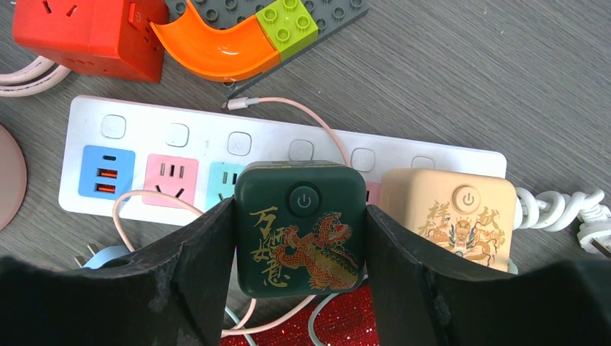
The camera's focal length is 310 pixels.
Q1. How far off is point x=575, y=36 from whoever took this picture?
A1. 249 mm.

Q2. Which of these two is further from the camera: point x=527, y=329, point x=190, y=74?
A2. Point x=190, y=74.

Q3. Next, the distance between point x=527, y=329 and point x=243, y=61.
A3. 212 mm.

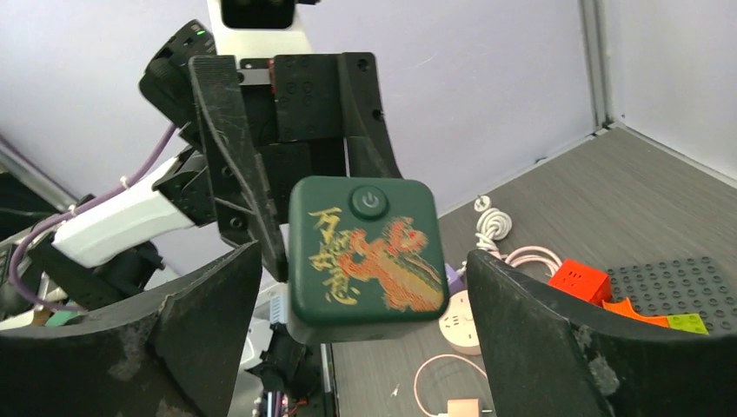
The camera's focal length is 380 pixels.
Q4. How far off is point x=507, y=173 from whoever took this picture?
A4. 878 mm.

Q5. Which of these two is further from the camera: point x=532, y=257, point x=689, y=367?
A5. Point x=532, y=257.

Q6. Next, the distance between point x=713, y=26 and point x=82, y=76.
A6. 944 mm.

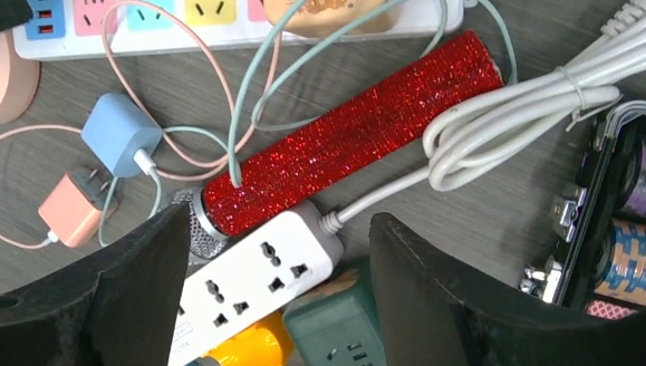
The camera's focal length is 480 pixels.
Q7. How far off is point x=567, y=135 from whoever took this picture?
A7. 279 mm.

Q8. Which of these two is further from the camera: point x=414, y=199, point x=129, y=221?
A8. Point x=129, y=221.

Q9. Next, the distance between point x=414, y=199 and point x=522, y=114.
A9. 90 mm.

